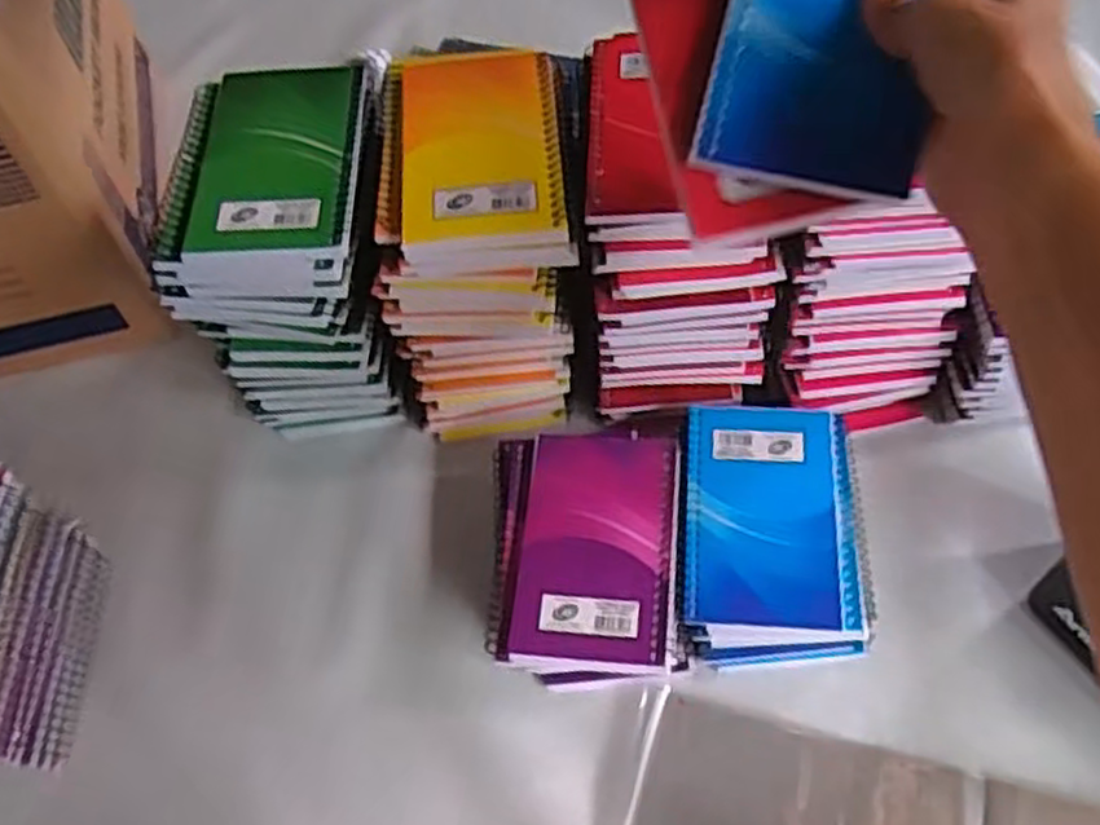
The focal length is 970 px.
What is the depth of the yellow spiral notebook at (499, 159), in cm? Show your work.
Endpoints: (487, 52), (486, 257)
Physical size: about 10.7 cm
Size in the image = sqrt((487 - 486)^2 + (257 - 52)^2) = 205 px
Distance from the camera = focal length * physical size / size in the image = 970 * 10.7 / 205 = 50.6 cm
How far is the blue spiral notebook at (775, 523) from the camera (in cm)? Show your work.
Endpoints: (775, 407), (775, 633)
Physical size: about 12.4 cm
Size in the image = 633 - 407 = 226 px
Distance from the camera = focal length * physical size / size in the image = 970 * 12.4 / 226 = 53.2 cm
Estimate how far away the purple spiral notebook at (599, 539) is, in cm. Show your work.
Endpoints: (587, 434), (588, 670)
Physical size: about 12.7 cm
Size in the image = sqrt((588 - 587)^2 + (670 - 434)^2) = 236 px
Distance from the camera = focal length * physical size / size in the image = 970 * 12.7 / 236 = 52.2 cm
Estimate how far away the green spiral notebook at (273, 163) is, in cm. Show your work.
Endpoints: (273, 69), (273, 286)
Physical size: about 11.5 cm
Size in the image = 286 - 69 = 217 px
Distance from the camera = focal length * physical size / size in the image = 970 * 11.5 / 217 = 51.4 cm
